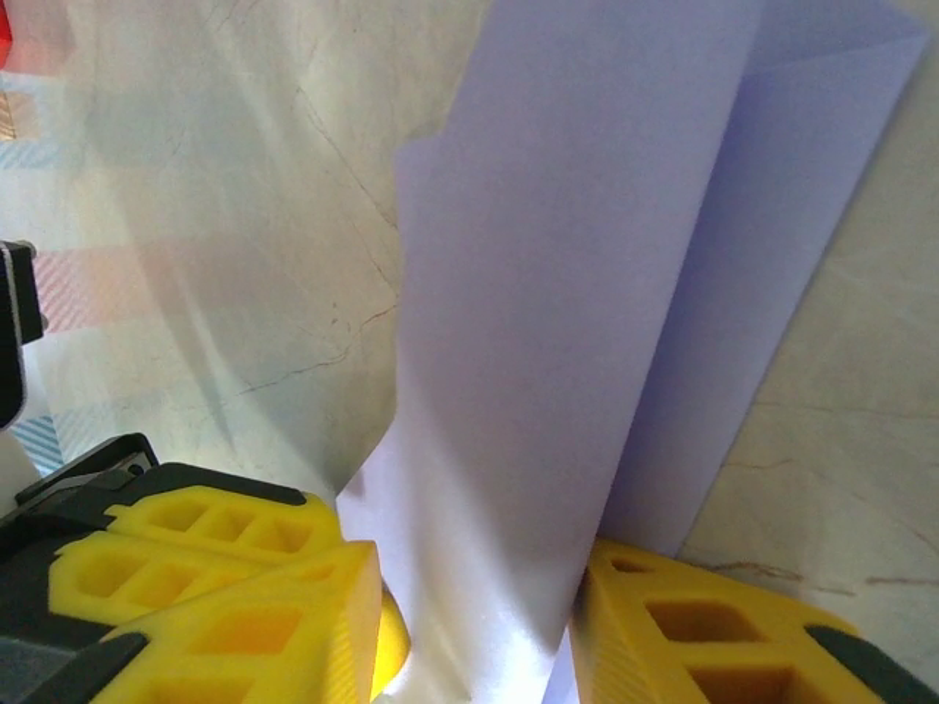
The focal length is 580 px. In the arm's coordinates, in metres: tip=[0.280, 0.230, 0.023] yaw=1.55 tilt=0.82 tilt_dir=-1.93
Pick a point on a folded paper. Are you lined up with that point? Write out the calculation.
Folded paper: at (587, 292)
Where the gripper would land if lowered straight down: (482, 565)
Offset right in the image ≈ 0.014 m
Offset up in the image ≈ 0.045 m
Image right, in the arm's axes = (cos(yaw), sin(yaw)) = (cos(1.55), sin(1.55)) = (0.021, 1.000)
Image up, in the arm's axes = (-sin(yaw), cos(yaw)) = (-1.000, 0.021)
Move = offset right · image right + offset up · image up = 0.014 · (0.021, 1.000) + 0.045 · (-1.000, 0.021) = (-0.045, 0.015) m
Goal = tip + move = (0.280, 0.230) + (-0.045, 0.015) = (0.235, 0.245) m
Length of the move = √((-0.045)² + 0.015²) = 0.047 m
Lined up (within 0.02 m)? 0.047 ≥ 0.02, so no
